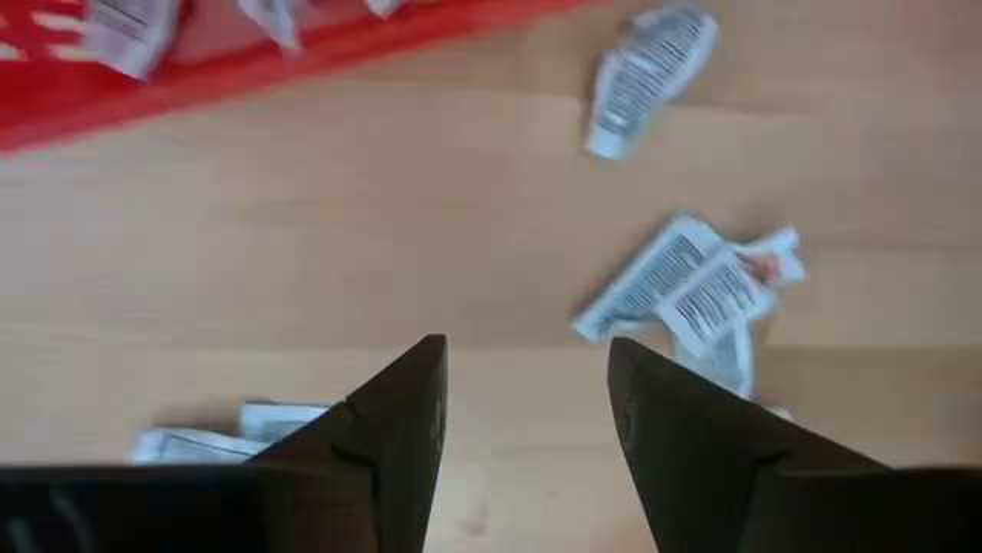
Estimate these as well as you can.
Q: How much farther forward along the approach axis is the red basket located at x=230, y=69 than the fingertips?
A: approx. 0.071 m
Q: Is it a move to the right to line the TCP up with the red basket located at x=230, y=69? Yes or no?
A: no
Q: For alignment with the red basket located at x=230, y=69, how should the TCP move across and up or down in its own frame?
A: 0.092 m left, 0.063 m up
